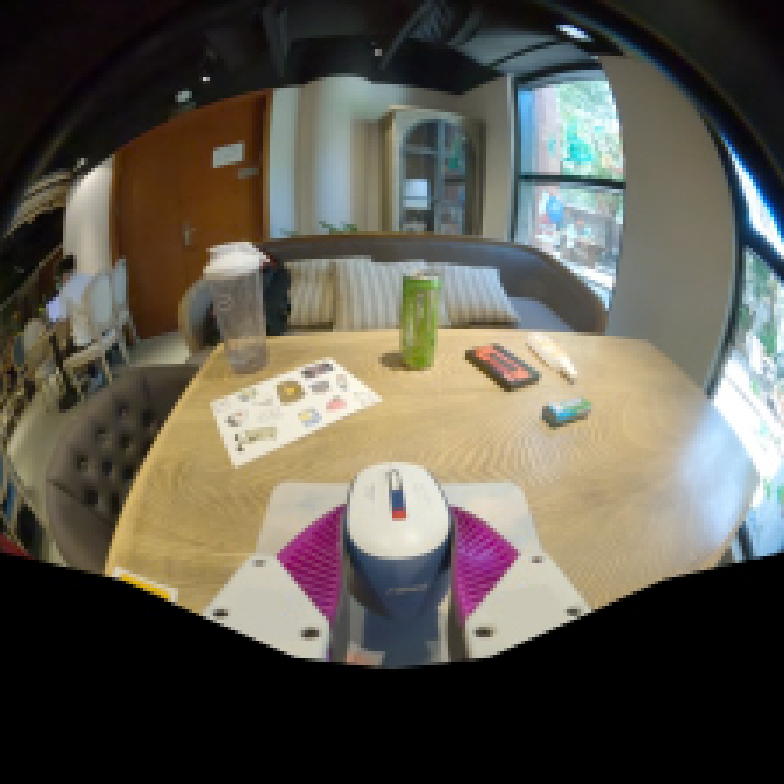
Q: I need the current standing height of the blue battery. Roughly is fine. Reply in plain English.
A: It's 2 cm tall.
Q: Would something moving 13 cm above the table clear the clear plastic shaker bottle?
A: no
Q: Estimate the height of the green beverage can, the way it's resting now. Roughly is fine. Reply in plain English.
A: It stands 14 cm high.
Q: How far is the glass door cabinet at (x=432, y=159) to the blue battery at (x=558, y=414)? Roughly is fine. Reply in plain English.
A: Around 261 cm, point to point.
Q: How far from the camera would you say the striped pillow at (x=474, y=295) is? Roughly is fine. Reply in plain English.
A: I'd estimate 124 cm.
